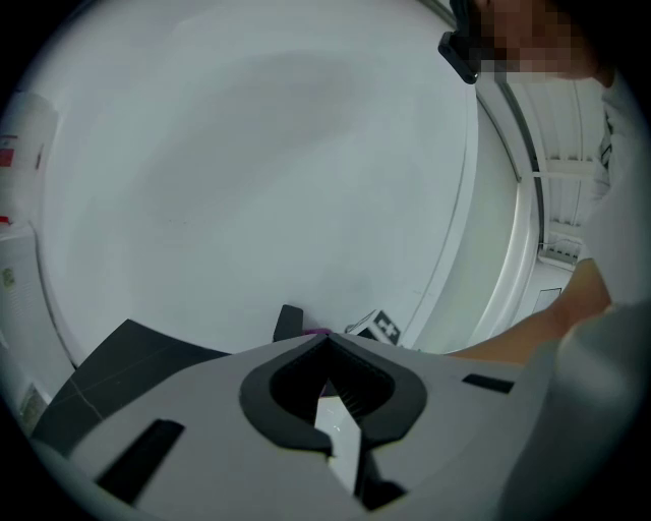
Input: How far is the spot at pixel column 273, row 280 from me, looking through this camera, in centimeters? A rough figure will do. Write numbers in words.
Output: thirty centimetres
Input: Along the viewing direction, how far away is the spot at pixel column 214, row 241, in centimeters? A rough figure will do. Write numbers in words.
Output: twenty-five centimetres
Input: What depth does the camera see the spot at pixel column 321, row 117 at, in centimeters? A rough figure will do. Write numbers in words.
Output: twenty-four centimetres
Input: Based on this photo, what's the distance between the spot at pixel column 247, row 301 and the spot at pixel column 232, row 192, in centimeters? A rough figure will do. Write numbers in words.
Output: twenty-one centimetres
